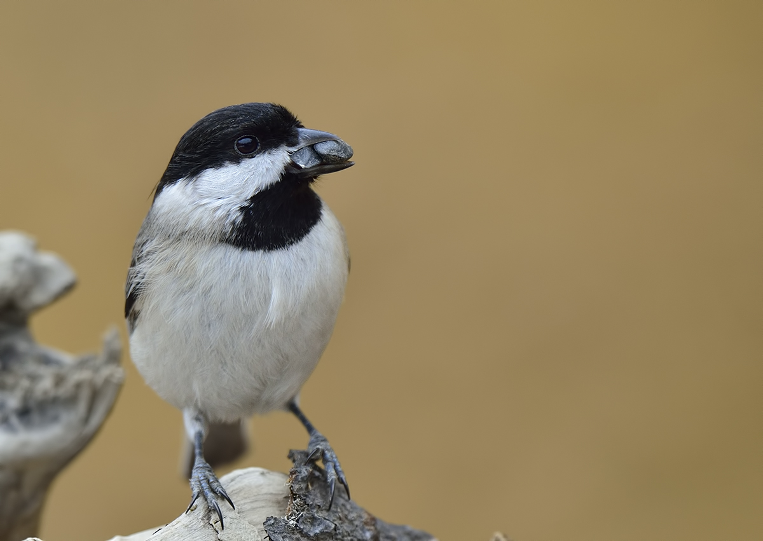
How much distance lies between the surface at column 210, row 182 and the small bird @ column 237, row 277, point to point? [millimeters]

Best guess: 21 mm.

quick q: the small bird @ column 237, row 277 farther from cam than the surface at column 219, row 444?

no

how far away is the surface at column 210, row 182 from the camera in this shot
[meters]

Looks like 0.223 m.

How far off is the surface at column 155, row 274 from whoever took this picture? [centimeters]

Roughly 23.3 cm.

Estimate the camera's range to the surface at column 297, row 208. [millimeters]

The camera is 229 mm from the surface at column 297, row 208.

